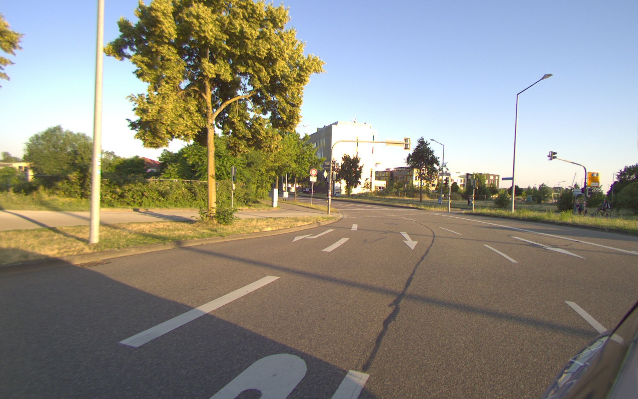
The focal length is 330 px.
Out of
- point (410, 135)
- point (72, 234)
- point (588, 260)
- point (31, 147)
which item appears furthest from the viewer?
point (31, 147)

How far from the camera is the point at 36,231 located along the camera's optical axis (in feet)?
31.2

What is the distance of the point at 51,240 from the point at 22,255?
2.15 m

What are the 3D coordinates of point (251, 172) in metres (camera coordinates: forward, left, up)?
(31.48, 6.07, 2.12)

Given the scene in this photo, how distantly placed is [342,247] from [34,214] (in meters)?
12.2

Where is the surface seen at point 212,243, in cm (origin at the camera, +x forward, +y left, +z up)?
(913, 283, -128)

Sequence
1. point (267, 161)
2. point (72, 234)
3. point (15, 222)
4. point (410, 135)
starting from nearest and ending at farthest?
point (72, 234)
point (15, 222)
point (410, 135)
point (267, 161)

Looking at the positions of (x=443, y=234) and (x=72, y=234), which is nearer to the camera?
(x=72, y=234)

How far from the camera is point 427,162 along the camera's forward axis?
55422mm

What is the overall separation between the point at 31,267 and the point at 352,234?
9.01m

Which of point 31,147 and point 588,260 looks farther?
point 31,147

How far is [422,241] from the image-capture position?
1058 cm

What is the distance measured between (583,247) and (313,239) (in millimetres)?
8253

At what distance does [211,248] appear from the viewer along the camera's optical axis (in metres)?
8.43

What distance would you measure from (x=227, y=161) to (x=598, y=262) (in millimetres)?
25240

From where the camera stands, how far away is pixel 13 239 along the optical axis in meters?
8.16

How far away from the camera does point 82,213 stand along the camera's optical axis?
14001 mm

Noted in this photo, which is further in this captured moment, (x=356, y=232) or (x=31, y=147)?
(x=31, y=147)

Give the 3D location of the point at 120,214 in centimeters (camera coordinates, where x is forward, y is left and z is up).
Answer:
(1466, 865, -80)

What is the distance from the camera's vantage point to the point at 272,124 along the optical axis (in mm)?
15080

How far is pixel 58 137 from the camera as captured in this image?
242 ft

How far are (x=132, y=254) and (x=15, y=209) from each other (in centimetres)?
1165

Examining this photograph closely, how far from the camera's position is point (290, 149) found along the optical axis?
3760 cm
